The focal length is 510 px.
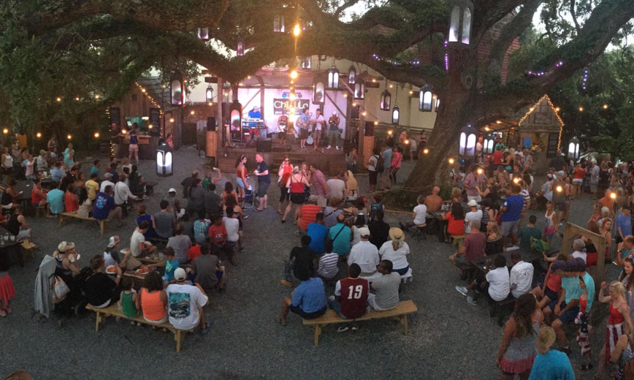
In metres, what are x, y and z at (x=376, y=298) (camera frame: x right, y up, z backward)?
(0.87, -1.59, -7.52)

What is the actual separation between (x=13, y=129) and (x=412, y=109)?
23419 millimetres

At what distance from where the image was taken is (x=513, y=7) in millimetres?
13812

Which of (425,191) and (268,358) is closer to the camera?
(268,358)

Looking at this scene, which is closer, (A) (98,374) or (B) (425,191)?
(A) (98,374)

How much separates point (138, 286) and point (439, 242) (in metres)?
6.60

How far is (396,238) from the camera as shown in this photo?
8.66m

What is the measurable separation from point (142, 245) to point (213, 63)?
8641 millimetres

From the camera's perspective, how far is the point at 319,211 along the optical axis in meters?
10.0

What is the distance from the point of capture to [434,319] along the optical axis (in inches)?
318

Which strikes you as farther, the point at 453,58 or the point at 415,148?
the point at 415,148

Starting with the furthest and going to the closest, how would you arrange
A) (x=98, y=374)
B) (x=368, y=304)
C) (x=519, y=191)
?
1. (x=519, y=191)
2. (x=368, y=304)
3. (x=98, y=374)

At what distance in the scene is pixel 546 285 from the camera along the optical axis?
7.69 m

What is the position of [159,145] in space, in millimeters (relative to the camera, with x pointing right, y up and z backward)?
(-3619, 1016, -11797)

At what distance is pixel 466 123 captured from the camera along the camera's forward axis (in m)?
14.9

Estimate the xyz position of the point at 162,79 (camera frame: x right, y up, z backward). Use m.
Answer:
(-5.38, 3.85, -17.89)

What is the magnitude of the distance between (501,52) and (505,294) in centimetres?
1610

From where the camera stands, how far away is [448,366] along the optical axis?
6824mm

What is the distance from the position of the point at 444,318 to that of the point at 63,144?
18887 millimetres

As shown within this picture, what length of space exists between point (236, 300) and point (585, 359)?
5220 mm

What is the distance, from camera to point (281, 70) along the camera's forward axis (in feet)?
79.2

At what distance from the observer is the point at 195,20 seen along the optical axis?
9.74m

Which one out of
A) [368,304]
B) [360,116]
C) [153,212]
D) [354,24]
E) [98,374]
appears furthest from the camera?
[360,116]
